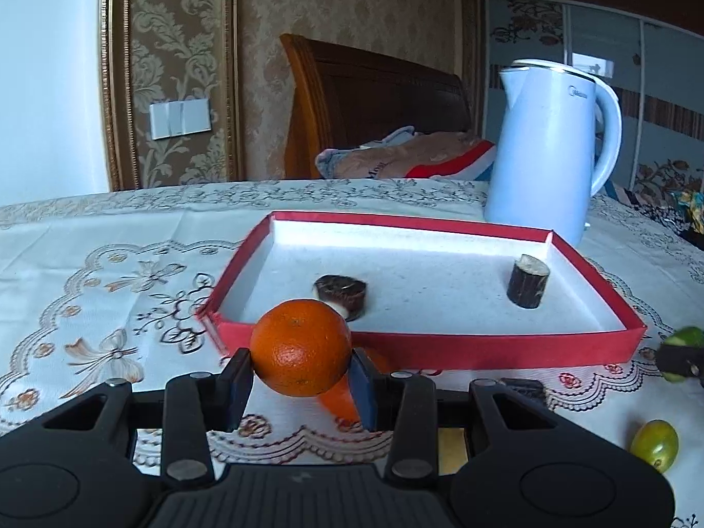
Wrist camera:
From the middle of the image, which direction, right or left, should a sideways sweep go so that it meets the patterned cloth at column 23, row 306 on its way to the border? Left.
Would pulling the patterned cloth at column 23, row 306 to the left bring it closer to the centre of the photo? No.
